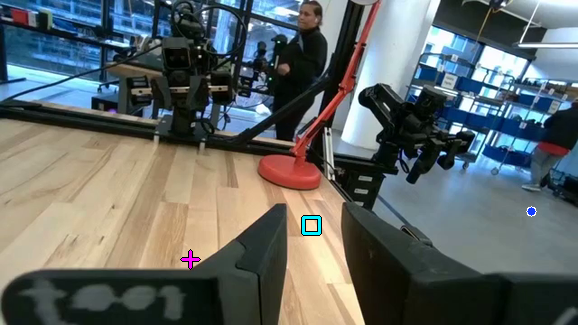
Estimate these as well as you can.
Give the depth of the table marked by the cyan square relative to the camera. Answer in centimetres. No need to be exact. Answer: 50
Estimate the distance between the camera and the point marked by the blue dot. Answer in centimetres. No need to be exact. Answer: 379
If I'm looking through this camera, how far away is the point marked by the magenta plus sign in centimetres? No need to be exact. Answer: 35
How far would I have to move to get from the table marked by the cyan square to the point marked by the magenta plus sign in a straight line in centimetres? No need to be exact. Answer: 22
